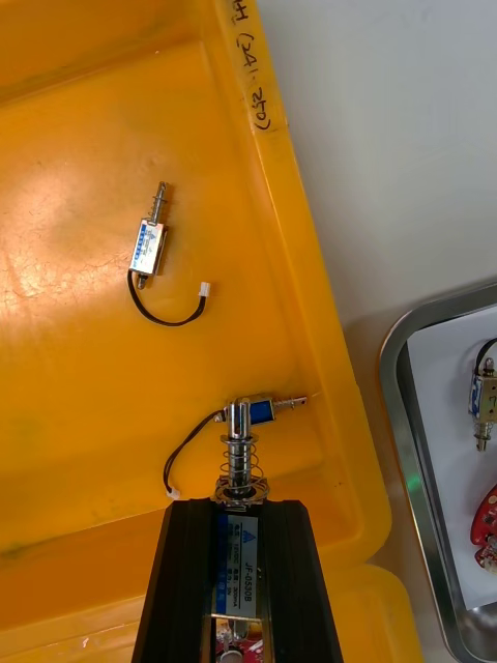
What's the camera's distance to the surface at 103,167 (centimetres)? 23.5
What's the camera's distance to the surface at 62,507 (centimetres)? 27.5
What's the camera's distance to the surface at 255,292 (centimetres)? 24.8
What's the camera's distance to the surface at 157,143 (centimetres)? 23.3
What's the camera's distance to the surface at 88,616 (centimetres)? 21.5
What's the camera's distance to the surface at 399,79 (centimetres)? 22.9
